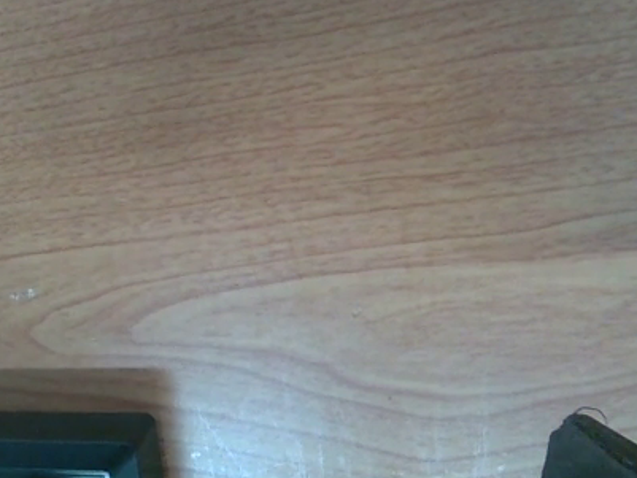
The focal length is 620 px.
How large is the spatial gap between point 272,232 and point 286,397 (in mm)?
39

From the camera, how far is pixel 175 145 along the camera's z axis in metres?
0.13

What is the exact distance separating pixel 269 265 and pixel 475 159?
48 millimetres

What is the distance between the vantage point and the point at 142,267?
0.456 ft

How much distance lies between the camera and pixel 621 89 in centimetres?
12.4

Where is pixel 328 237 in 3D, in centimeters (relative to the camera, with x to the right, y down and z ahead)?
(0.2, 0.0, 13.5)

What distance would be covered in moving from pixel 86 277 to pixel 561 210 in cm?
10.4

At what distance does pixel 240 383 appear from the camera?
0.14 meters

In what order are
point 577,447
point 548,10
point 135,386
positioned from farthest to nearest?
point 135,386 > point 548,10 > point 577,447

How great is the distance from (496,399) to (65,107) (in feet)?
0.37

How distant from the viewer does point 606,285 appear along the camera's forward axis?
0.13 metres

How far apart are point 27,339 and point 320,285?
73 mm

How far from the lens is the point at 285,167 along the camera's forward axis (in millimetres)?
132

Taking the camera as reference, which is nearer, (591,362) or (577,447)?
(577,447)

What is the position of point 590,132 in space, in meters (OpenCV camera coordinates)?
(0.052, -0.021, 0.127)

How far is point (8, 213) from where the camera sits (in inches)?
5.43

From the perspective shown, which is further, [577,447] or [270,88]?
[270,88]

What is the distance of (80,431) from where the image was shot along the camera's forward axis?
0.14m

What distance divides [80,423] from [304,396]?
5.4 centimetres

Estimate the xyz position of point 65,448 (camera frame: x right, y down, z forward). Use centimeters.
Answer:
(-5.7, 4.7, 13.6)

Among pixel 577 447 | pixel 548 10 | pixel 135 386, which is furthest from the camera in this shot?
pixel 135 386

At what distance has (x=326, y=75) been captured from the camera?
0.13m
